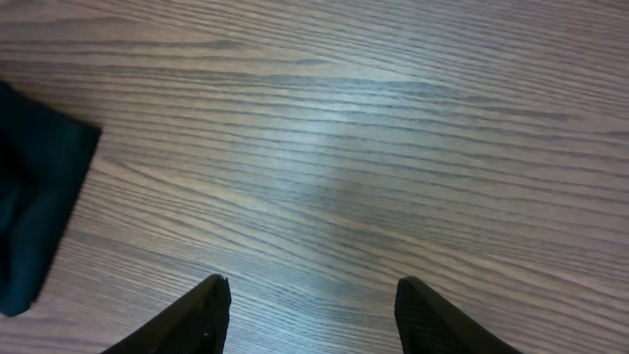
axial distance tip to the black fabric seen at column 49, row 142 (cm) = 18.5
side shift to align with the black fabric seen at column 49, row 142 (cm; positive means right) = -22.6
